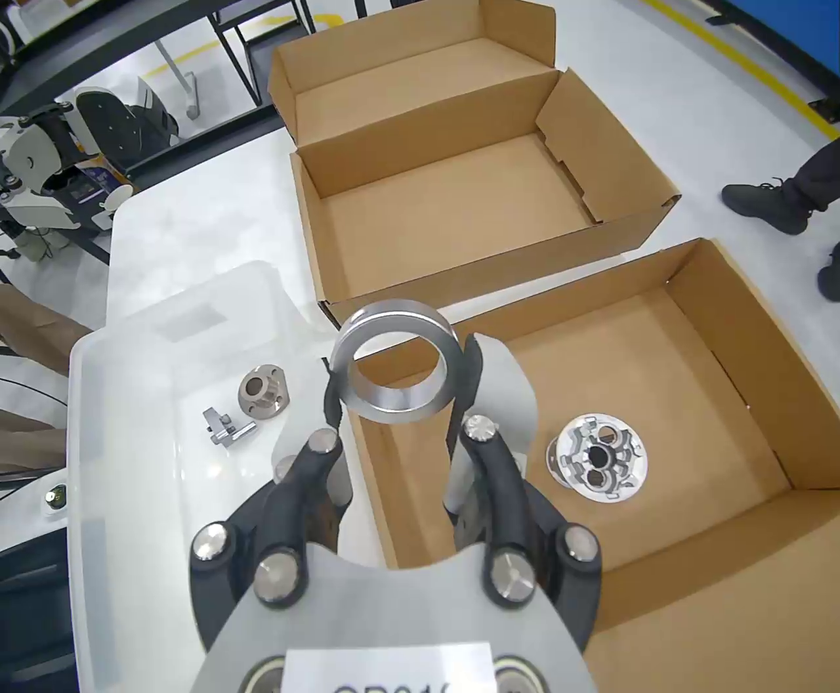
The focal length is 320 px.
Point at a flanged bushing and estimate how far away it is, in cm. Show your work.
Pixel: (262, 392)
Edge pixels: (257, 366), (267, 419)
Size in pixels = sqrt((267 - 257)**2 + (419 - 366)**2) = 54 px
True size ~ 5.3 cm
Depth = focal length * true size / size in pixels = 320 * 5.3 / 54 = 31.4 cm
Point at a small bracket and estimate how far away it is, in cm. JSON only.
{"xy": [223, 429], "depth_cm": 29.4}
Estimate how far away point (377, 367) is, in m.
0.270
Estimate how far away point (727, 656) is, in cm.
14.3
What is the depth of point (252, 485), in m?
0.286
